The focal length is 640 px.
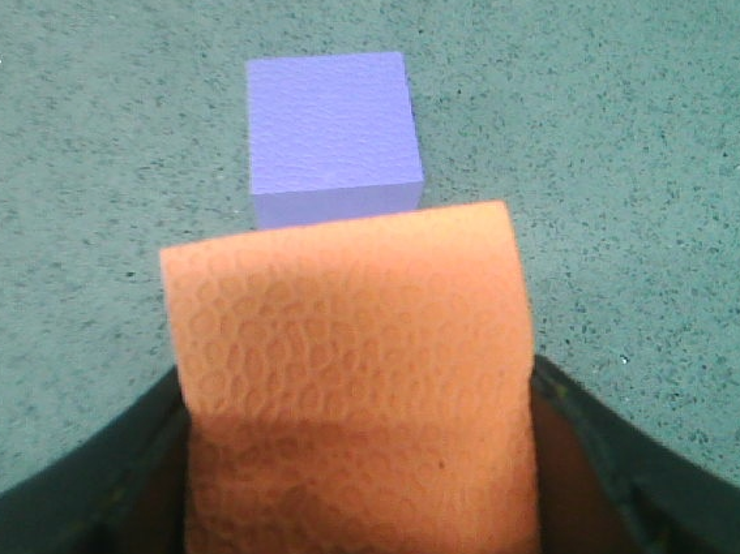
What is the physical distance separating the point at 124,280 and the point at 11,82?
0.406 ft

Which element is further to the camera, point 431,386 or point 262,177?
point 262,177

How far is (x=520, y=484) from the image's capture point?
4.00 inches

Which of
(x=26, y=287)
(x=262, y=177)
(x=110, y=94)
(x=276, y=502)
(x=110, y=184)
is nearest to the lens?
(x=276, y=502)

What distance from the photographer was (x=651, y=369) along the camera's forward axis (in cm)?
26.0

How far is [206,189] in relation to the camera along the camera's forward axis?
0.284 meters

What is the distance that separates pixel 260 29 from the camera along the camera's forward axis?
32.4 cm

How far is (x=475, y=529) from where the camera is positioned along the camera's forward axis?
99mm

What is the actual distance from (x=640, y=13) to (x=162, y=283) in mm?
281

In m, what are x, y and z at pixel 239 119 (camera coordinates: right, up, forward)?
(-0.062, 0.075, 0.300)

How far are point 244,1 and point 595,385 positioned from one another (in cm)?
25.4

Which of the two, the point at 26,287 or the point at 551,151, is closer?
the point at 26,287

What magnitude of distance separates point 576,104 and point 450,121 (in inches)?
2.49

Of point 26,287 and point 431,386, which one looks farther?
point 26,287

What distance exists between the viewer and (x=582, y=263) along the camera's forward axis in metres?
0.278

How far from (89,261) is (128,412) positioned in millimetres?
195

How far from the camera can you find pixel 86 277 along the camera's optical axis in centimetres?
26.5

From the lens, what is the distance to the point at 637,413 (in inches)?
9.95

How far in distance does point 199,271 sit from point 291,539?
0.042 metres

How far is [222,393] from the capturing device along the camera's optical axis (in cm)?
9.7

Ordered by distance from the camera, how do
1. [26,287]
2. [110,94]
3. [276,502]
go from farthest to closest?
[110,94], [26,287], [276,502]

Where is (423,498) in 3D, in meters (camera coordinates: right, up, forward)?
(0.008, -0.034, 0.099)

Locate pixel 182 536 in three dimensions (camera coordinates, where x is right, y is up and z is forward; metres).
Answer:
(-0.027, -0.037, 0.093)
